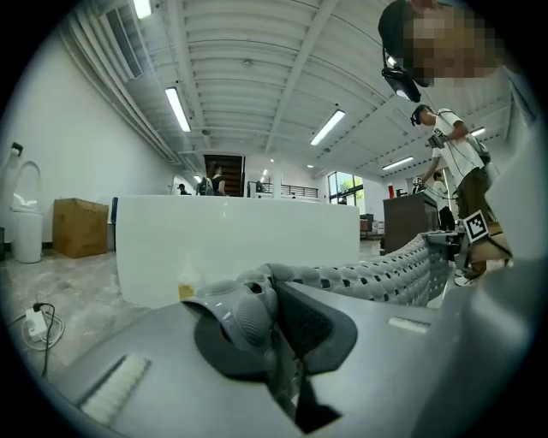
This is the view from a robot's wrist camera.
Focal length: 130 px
Q: how much farther is the surface at <361, 168> compared to the white bathtub seen at <240, 239>
Use inches.
A: 146.6 in
Q: Camera-wise, the surface at <369, 176> or the surface at <280, 242>, which is closer?
A: The surface at <280, 242>
Q: Depth-wise, the surface at <163, 234> or the surface at <326, 254>: which comes first?
A: The surface at <163, 234>
Q: Can you see whether the surface at <332, 241> or the surface at <235, 186> is farther from the camera?
A: The surface at <235, 186>
